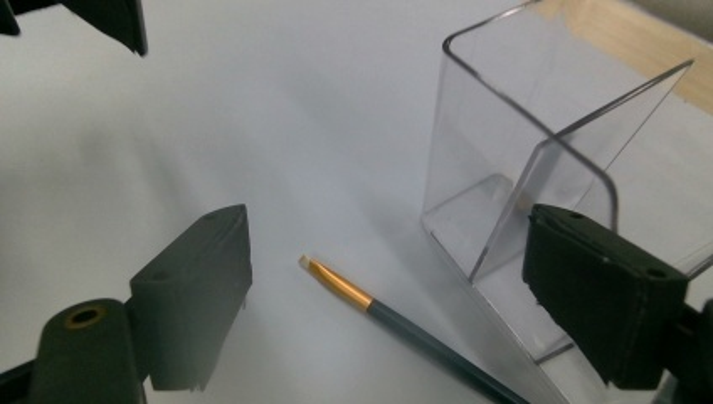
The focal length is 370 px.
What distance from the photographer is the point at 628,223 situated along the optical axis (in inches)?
7.15

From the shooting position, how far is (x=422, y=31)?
285 mm

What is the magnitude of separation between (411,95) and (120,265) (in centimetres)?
19.9

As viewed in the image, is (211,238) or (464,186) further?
(464,186)

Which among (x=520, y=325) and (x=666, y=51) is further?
(x=666, y=51)

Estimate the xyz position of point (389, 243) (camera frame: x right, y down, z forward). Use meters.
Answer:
(0.017, 0.021, 0.186)

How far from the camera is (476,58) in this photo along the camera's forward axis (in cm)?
12.1

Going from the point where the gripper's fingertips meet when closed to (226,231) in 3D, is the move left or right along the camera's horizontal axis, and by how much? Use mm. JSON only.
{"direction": "left", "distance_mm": 35}

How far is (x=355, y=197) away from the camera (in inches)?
7.96

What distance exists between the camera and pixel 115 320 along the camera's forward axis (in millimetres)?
49

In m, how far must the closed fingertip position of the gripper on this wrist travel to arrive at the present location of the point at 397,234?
0.077

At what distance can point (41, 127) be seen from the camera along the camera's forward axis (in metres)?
0.252

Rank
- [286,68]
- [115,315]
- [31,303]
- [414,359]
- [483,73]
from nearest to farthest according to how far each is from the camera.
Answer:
[115,315], [483,73], [414,359], [31,303], [286,68]

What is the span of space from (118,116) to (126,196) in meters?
0.075

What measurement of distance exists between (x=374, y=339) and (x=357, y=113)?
0.142 metres

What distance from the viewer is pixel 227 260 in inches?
2.84

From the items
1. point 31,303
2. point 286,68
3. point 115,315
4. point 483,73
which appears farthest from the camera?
point 286,68

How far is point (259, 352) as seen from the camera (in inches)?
6.31

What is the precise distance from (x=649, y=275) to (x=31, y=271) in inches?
10.03

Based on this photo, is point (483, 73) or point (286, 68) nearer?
point (483, 73)

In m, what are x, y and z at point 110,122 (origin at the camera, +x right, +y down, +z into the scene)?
(-0.169, -0.054, 0.250)

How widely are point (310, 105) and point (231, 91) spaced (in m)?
0.061

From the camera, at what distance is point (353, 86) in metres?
0.254

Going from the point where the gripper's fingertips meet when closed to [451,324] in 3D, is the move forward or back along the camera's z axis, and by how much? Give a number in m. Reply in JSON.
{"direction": "forward", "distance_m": 0.049}

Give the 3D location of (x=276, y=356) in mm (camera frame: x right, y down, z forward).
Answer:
(-35, 68, 159)

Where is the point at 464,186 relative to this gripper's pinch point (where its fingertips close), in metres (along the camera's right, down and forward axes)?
(0.031, -0.012, 0.021)

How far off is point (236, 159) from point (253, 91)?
0.062 meters
